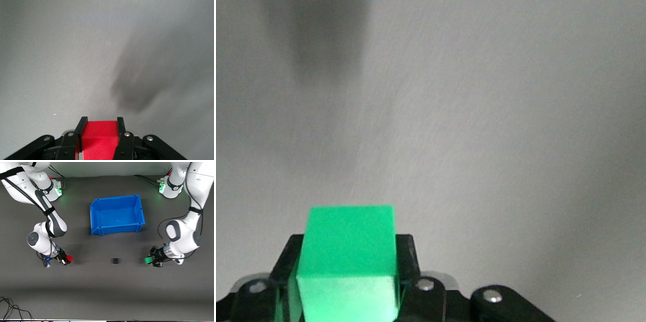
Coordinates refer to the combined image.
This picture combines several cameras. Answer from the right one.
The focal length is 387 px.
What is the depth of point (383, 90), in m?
0.217
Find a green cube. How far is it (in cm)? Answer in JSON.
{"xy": [349, 267], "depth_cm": 13.1}
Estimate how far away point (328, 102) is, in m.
0.220
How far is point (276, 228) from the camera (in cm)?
28.2
